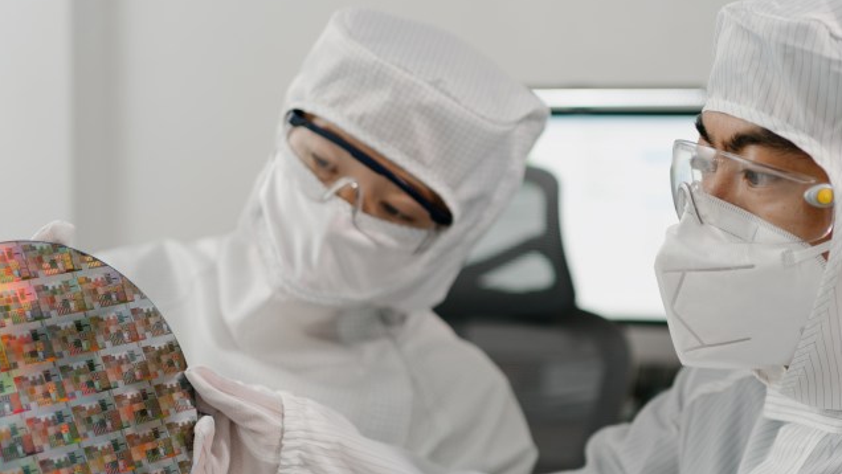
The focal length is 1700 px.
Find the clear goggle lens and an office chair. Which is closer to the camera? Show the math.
Clear goggle lens: at (751, 191), depth ≈ 120.5 cm
Office chair: at (544, 374), depth ≈ 184.8 cm
Depths: 120.5 < 184.8
Closer to the camera: clear goggle lens
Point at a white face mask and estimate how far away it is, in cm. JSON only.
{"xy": [736, 287], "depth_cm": 119.9}
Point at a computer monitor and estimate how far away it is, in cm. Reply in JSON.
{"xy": [614, 188], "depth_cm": 209.7}
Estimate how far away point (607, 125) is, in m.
2.08
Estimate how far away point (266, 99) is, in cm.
230.9
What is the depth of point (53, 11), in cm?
224.8
